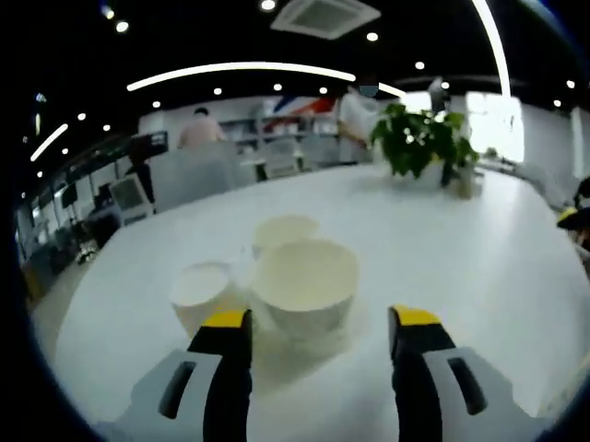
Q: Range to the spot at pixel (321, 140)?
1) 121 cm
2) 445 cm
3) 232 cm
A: 2)
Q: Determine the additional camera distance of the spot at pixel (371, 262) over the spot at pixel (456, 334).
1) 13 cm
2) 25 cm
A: 1)
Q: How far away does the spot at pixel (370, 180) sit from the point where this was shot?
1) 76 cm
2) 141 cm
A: 1)
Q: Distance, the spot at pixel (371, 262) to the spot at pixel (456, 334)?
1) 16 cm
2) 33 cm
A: 1)
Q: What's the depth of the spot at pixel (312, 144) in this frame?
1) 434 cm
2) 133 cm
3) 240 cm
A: 1)
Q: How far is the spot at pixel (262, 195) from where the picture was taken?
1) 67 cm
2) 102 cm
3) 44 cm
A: 1)
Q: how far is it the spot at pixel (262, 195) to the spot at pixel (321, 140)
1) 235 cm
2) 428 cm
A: 2)
